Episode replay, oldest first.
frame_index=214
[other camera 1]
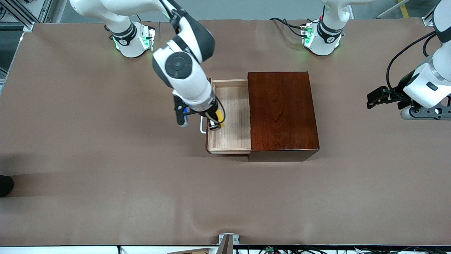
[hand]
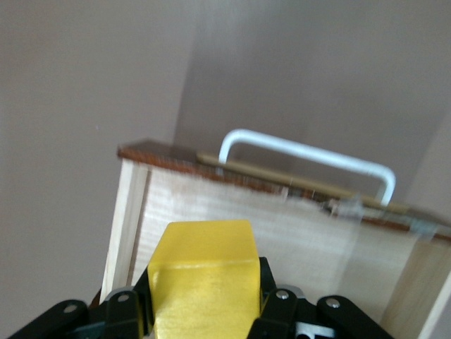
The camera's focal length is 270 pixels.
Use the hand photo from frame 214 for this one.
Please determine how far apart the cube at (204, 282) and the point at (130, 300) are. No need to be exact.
33 millimeters.
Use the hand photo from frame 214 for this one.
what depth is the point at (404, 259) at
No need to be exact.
306 millimeters.
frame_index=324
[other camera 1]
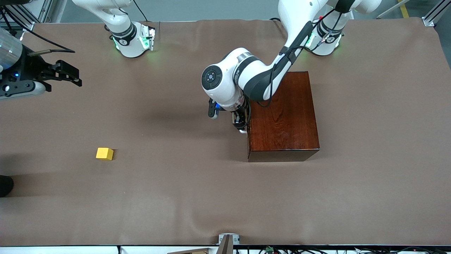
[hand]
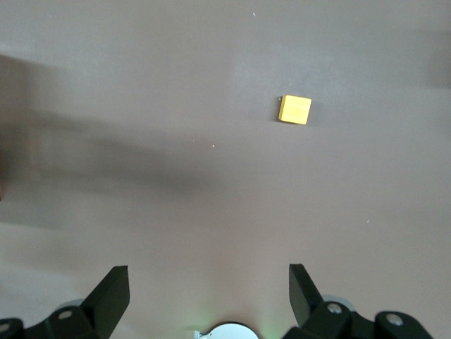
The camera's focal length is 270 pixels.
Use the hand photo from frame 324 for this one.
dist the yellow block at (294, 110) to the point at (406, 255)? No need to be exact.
443 millimeters.
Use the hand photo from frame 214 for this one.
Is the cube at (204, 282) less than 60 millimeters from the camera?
No.
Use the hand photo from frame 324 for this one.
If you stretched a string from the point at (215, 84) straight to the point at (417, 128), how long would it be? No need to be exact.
436 millimeters.
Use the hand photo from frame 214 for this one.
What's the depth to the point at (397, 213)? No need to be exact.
235 millimeters.
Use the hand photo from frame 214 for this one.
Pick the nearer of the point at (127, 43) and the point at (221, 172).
The point at (221, 172).
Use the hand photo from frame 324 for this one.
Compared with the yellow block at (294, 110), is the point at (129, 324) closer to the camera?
No.
